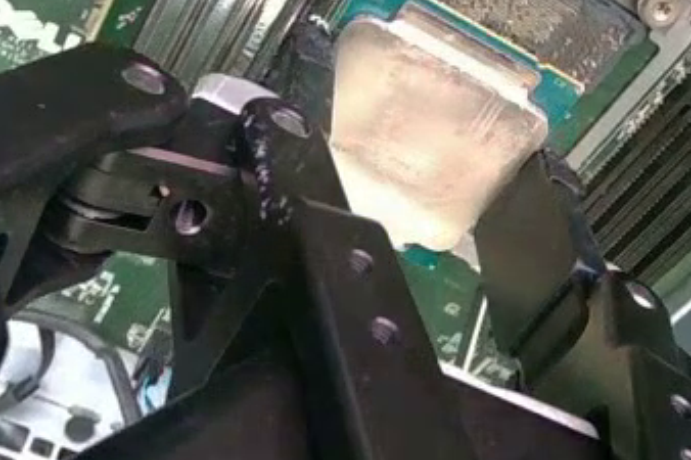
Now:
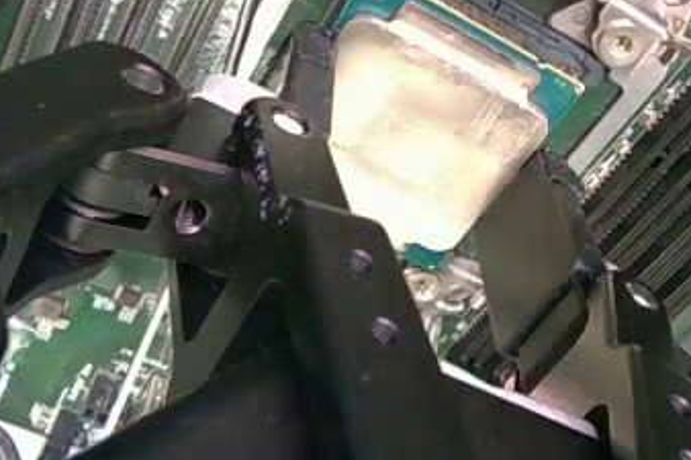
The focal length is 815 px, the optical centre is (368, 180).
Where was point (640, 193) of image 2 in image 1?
[669, 137]
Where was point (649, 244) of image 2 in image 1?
[674, 182]
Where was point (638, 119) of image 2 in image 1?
[670, 74]
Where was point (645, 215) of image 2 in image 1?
[672, 157]
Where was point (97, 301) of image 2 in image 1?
hidden
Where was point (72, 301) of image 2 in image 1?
hidden
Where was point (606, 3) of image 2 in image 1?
out of view
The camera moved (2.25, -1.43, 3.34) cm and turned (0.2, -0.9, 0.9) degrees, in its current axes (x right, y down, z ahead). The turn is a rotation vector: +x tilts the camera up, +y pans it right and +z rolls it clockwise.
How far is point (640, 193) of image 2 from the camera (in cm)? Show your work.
Match in image 1: (669, 137)
Lens distortion: small
With the camera's turn undone = (669, 137) rotated by (-0.2, 0.9, -0.9) degrees = (683, 135)
Disparity in y = 135 - 193 = -58 px
Pixels from centre = 135 - 180 = -45 px
Depth = (focal length · move down - pixels from centre · move ahead) / disparity = (815 · (-1.43) - (-45) · 3.34) / (-58) = (-1165.45 - (-150.3)) / (-58) = -1015.15 / (-58) = 17.5 cm
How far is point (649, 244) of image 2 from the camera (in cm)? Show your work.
Match in image 1: (674, 182)
Lens distortion: small
With the camera's turn undone = (674, 182) rotated by (-0.2, 0.9, -0.9) degrees = (689, 180)
Disparity in y = 180 - 244 = -64 px
Pixels from centre = 180 - 180 = 0 px
Depth = (focal length · move down - pixels from centre · move ahead) / disparity = (815 · (-1.43) - 0 · 3.34) / (-64) = (-1165.45 - 0) / (-64) = -1165.45 / (-64) = 18.2 cm
